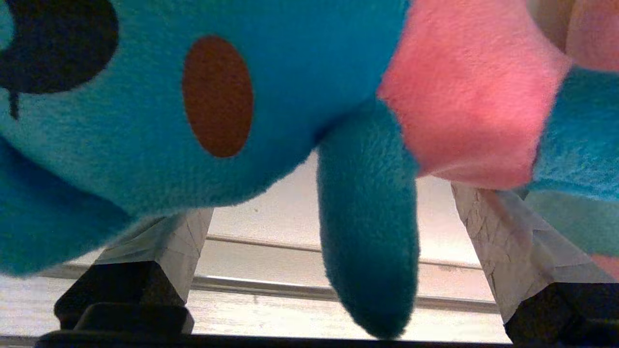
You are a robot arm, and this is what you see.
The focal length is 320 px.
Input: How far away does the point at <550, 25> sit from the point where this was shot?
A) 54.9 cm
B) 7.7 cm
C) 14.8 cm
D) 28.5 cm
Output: C
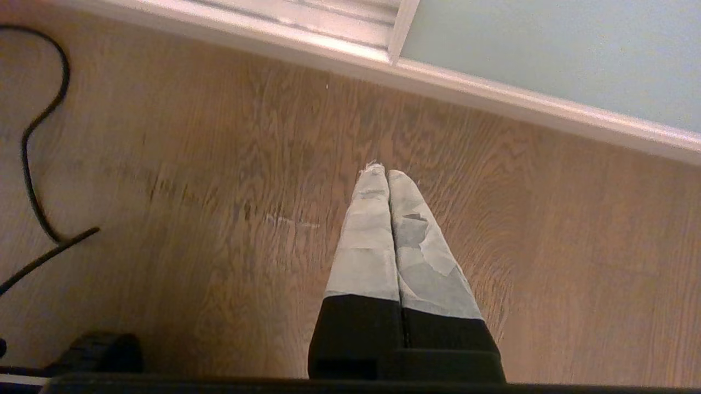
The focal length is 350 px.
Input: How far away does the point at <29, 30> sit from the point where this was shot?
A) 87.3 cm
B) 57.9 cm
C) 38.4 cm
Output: B
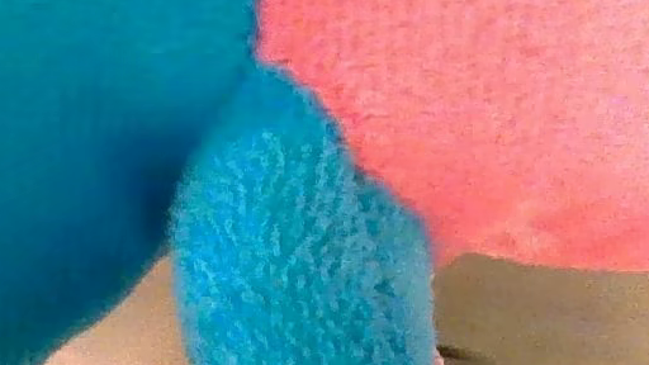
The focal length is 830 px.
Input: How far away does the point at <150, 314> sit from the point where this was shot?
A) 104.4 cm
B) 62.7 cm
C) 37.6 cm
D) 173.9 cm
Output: B
